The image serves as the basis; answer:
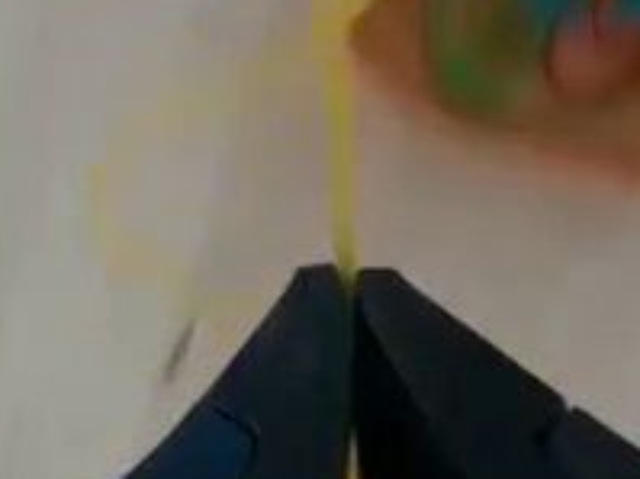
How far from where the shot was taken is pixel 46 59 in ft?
0.883

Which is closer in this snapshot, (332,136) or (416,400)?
(416,400)

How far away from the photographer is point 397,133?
27.8cm

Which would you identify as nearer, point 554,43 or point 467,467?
point 467,467

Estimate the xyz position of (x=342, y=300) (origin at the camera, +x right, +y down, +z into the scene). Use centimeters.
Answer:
(0.2, 0.5, 9.7)

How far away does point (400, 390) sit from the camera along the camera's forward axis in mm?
82

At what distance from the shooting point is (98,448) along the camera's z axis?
277 millimetres

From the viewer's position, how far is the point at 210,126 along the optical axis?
274mm

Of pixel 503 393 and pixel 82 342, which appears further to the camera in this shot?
pixel 82 342

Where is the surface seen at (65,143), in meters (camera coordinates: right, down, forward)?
(-0.068, -0.026, 0.271)

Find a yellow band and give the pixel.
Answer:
[339,143]

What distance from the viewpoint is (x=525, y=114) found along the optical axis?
0.905ft

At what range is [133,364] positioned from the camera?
27.6 cm

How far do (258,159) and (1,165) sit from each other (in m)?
0.068

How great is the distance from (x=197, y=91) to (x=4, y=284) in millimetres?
72

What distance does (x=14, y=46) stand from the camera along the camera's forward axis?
0.268 meters

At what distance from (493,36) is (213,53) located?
0.238 ft

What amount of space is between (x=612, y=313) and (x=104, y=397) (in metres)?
0.135
